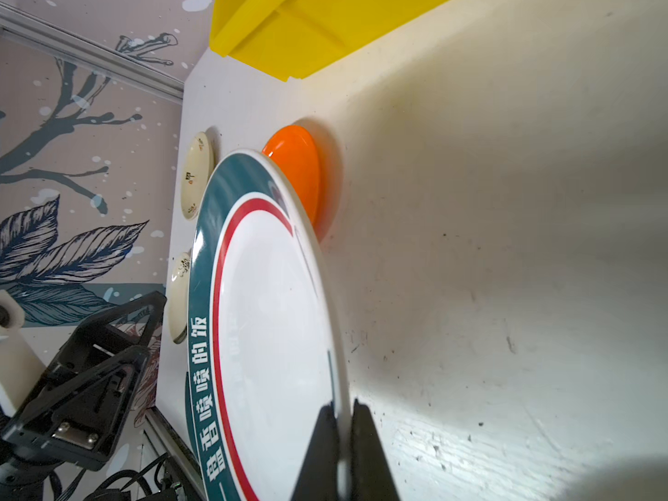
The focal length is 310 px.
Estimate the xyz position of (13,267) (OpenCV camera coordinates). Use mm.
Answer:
(-613, 30, 611)

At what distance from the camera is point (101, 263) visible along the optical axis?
698 millimetres

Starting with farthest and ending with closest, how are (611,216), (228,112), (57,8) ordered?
(57,8)
(228,112)
(611,216)

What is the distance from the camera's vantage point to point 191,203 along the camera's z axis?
602mm

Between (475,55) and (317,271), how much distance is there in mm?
191

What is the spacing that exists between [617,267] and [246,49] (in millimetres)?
332

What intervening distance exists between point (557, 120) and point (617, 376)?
0.120m

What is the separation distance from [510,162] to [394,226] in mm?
88

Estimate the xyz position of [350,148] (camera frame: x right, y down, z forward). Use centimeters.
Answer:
(1.6, -8.7, 28.2)

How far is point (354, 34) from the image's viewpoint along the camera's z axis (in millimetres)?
265

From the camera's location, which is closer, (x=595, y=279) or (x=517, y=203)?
(x=595, y=279)

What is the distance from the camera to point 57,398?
0.751 ft

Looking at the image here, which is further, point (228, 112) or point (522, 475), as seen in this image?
point (228, 112)

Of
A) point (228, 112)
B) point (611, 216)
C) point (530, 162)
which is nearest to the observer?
point (611, 216)

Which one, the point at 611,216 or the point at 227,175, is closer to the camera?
the point at 611,216

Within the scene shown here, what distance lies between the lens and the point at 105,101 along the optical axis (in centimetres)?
71.0

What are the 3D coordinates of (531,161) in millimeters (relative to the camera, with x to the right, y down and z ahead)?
(110, -47, 168)

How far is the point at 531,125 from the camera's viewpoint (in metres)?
0.169

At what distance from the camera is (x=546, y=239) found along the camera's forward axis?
0.524ft

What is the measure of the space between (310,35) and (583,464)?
329 mm

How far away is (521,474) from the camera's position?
0.160m

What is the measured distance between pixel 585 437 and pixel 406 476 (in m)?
0.115

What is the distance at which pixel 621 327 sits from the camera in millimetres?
135
